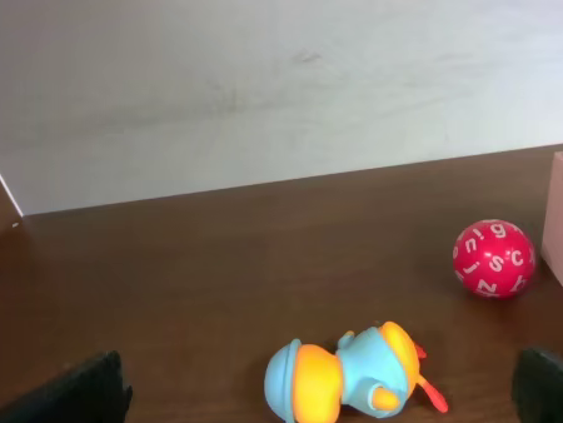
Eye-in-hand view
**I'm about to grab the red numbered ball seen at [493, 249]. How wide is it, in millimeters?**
The estimated width of the red numbered ball seen at [493, 249] is 62 millimeters.

